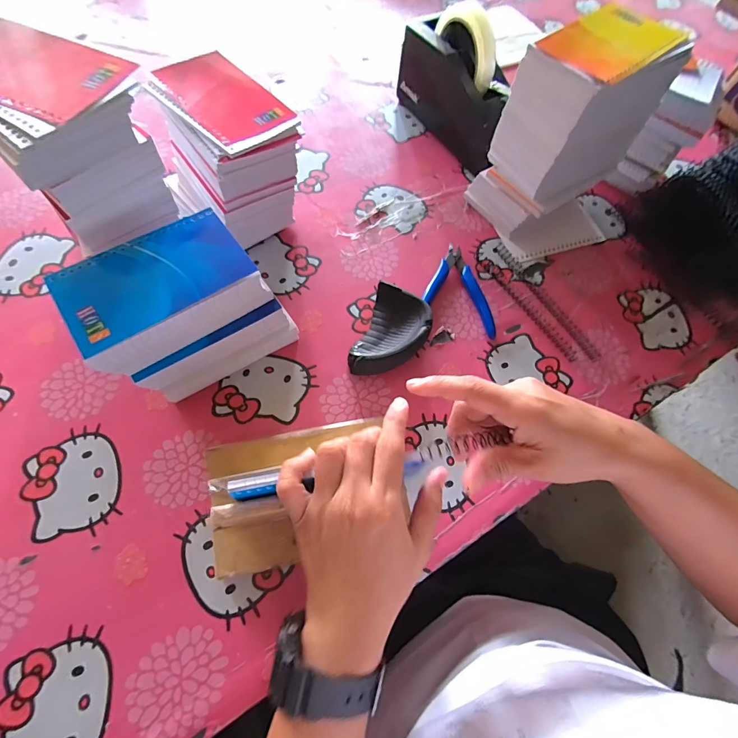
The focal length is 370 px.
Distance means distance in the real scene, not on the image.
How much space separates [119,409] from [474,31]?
55.5 centimetres

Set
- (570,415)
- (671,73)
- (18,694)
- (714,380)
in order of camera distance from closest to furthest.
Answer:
(570,415) → (18,694) → (671,73) → (714,380)

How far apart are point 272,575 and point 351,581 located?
0.111m

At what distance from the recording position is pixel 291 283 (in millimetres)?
405

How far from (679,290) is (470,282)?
0.830 ft

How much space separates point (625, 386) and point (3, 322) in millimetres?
633

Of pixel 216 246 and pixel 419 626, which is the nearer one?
pixel 216 246

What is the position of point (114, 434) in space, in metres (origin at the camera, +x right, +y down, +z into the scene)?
(-0.228, 0.058, 0.328)

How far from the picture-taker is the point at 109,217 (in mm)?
298

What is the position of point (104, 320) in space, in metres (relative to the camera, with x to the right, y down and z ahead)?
(-0.184, -0.034, 0.255)

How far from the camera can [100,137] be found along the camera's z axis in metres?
0.257

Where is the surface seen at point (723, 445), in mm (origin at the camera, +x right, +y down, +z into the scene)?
(1185, 256, 1226)

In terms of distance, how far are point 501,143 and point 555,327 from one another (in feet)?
0.675

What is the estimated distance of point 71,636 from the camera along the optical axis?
26.9 centimetres

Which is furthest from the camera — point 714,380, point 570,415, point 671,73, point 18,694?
point 714,380

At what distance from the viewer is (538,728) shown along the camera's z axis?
214mm

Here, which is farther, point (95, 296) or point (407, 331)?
point (407, 331)

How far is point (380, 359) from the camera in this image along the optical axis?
0.352 metres

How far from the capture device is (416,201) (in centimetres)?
46.7

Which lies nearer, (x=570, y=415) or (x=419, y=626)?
(x=570, y=415)

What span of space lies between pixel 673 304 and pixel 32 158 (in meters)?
0.603

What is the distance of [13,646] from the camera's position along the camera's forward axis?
265 mm

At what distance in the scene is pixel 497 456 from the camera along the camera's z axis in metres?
0.234
